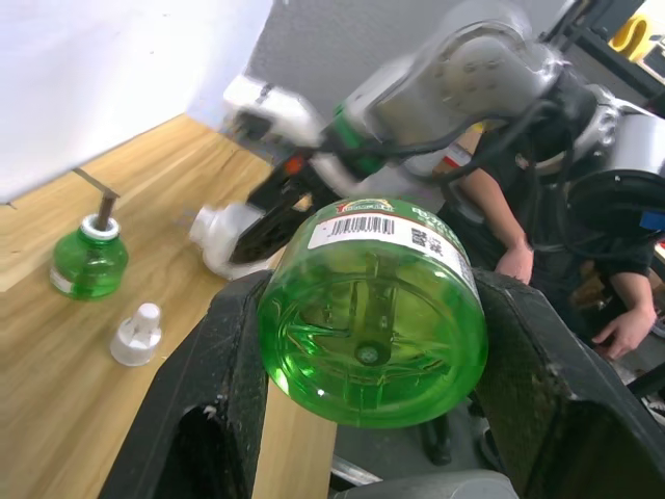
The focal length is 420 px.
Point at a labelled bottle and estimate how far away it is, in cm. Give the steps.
Position in the image: (372, 312)
Edge pixels: (259, 320), (482, 307)
Apparent span = sqrt((482 - 259)^2 + (320 - 307)^2) = 223 px
Actual span ≈ 4.3 cm
Distance = focal length * actual span / apparent span = 420 * 4.3 / 223 = 8.1 cm
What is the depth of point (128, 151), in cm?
41.9
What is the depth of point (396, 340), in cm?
8.1
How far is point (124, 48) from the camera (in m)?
0.34
